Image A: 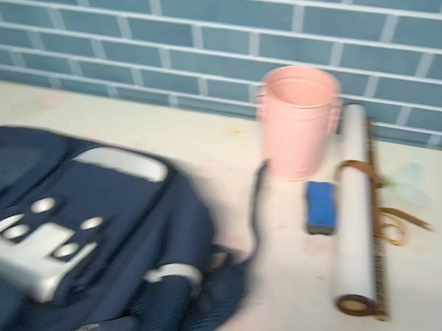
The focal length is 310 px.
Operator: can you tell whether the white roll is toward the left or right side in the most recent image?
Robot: Right
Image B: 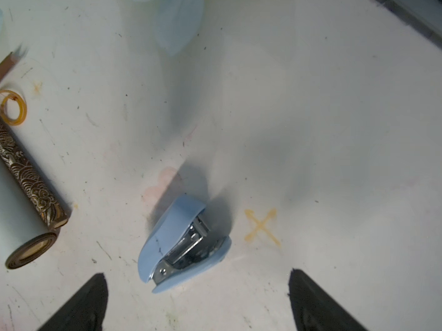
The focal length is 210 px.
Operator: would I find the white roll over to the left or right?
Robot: Left
